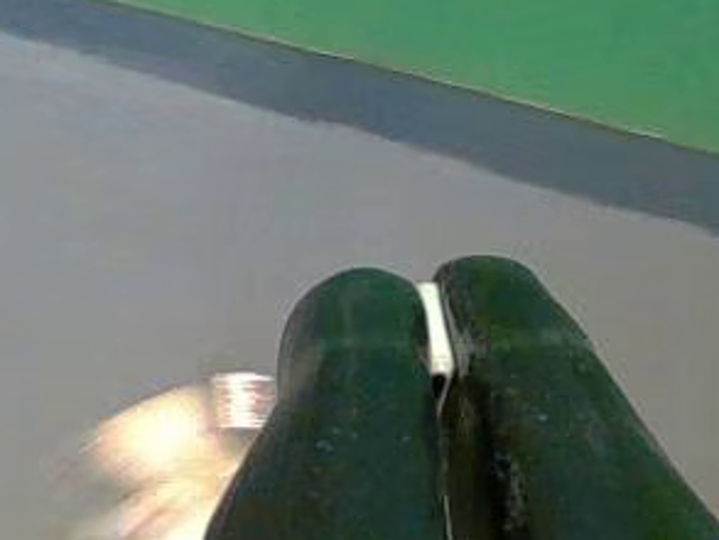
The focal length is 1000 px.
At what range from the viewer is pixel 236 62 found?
26.4 centimetres

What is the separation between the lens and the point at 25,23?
258 millimetres

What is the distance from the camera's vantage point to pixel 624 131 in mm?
274

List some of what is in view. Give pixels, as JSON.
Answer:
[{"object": "keys", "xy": [170, 455]}]

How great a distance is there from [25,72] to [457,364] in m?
0.220

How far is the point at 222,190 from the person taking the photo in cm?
29.5

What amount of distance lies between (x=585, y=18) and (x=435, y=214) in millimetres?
76

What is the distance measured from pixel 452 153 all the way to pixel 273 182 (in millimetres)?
53

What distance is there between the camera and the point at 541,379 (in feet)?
0.245

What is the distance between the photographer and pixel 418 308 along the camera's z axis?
0.299 ft

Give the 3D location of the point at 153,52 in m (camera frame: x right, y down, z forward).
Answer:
(-0.055, -0.058, 0.262)

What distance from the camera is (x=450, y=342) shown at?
8.6 cm

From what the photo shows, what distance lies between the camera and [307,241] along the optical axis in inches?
12.11

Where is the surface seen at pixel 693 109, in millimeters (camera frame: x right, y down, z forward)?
(89, -43, 265)

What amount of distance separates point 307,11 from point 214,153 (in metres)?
0.056
